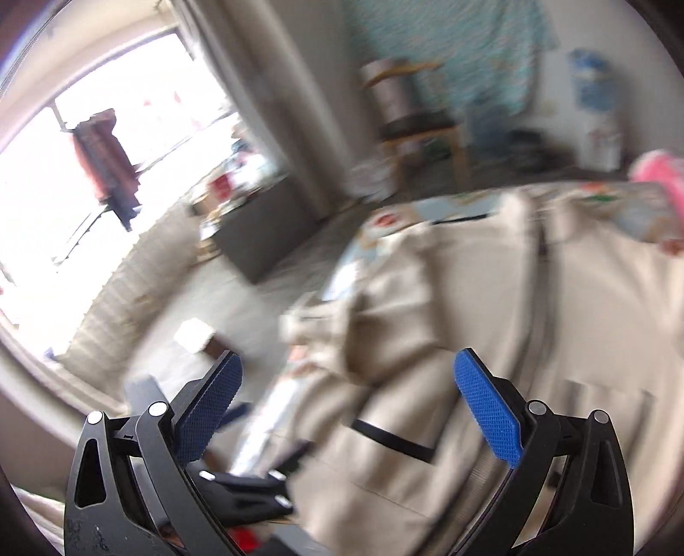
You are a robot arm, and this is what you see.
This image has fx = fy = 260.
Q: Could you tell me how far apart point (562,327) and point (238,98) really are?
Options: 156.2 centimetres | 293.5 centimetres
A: 156.2 centimetres
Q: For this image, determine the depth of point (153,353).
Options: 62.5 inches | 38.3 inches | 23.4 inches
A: 62.5 inches
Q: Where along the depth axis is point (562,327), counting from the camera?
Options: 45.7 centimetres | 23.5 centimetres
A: 23.5 centimetres
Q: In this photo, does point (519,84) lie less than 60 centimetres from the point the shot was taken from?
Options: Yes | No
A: No
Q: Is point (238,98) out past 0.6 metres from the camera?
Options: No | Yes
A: Yes
